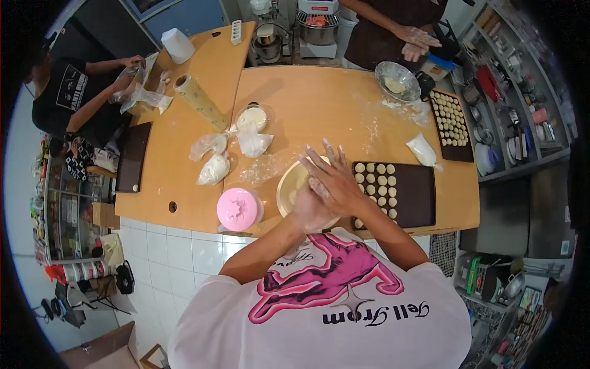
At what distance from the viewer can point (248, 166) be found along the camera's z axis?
0.669 meters

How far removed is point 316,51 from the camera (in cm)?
138.2

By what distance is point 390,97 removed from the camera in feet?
2.228

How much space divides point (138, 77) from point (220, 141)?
0.573 m

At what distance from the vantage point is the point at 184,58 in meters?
0.745

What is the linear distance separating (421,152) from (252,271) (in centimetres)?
70.0

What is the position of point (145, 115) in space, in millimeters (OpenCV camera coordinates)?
(-803, -376, 722)

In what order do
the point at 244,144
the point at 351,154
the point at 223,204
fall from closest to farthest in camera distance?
the point at 223,204
the point at 244,144
the point at 351,154

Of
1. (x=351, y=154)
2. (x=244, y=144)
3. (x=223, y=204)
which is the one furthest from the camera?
(x=351, y=154)

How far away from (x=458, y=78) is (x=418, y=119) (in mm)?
1550

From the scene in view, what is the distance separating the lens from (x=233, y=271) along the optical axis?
349 mm

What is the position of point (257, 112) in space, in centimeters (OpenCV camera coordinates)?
(-14.4, -27.6, 66.8)

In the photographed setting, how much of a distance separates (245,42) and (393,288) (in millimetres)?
1144

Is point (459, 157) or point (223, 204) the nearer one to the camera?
point (223, 204)

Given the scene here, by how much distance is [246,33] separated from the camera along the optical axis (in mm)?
780

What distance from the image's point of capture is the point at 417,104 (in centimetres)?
63.8

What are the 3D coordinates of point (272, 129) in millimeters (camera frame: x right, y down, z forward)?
(-87, -212, 689)

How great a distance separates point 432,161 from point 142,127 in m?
1.355

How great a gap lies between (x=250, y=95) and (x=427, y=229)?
0.908m

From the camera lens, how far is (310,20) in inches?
41.13

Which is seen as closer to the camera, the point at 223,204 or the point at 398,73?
the point at 223,204

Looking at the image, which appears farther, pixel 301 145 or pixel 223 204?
pixel 301 145

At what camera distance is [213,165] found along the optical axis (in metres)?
0.615
